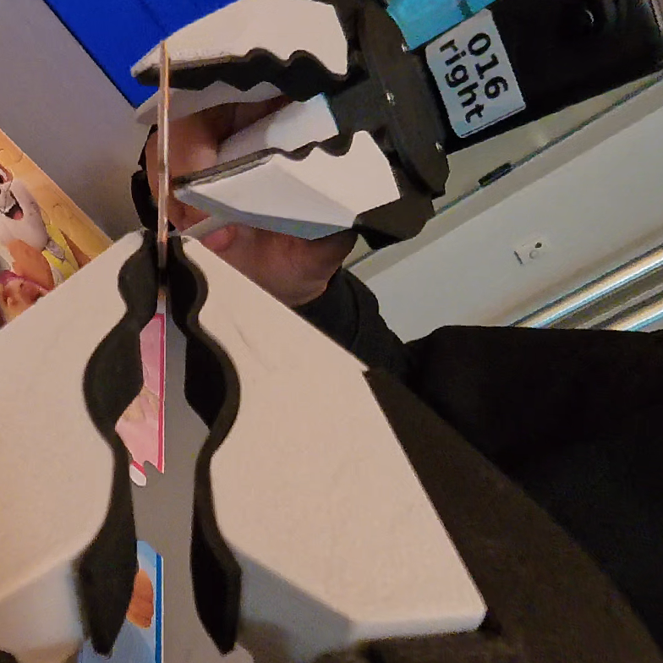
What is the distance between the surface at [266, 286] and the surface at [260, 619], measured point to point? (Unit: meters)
Around 0.21 m, point to point.

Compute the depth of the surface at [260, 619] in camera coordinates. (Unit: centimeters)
It's about 7 cm away.

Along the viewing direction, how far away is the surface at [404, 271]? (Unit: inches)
It's about 132 in away.

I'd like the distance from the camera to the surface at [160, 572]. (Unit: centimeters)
It's roughly 22 cm from the lens.

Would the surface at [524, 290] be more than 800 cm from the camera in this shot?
no

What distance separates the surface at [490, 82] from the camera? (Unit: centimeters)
Close to 27 cm.

